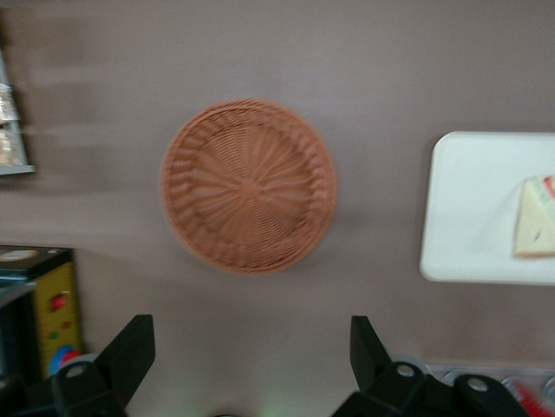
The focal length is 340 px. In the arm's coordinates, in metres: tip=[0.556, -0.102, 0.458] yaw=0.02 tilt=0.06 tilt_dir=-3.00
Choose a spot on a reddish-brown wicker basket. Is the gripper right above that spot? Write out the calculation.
Reddish-brown wicker basket: pixel (249, 182)
Spot straight below the gripper: (286, 199)
Gap right in the picture ≈ -0.065 m
Gap up in the picture ≈ 0.032 m
Picture right, in the arm's axes = (cos(yaw), sin(yaw)) = (cos(0.02), sin(0.02)) = (1.000, 0.020)
Picture up, in the arm's axes = (-sin(yaw), cos(yaw)) = (-0.020, 1.000)
Move = gap right · picture right + gap up · picture up = -0.065 · (1.000, 0.020) + 0.032 · (-0.020, 1.000) = (-0.066, 0.031) m
Goal = tip + move = (0.556, -0.102) + (-0.066, 0.031) = (0.490, -0.071) m
Distance to move = √((-0.066)² + 0.031²) = 0.073 m
Lined up (within 0.02 m)? 0.073 ≥ 0.02, so no
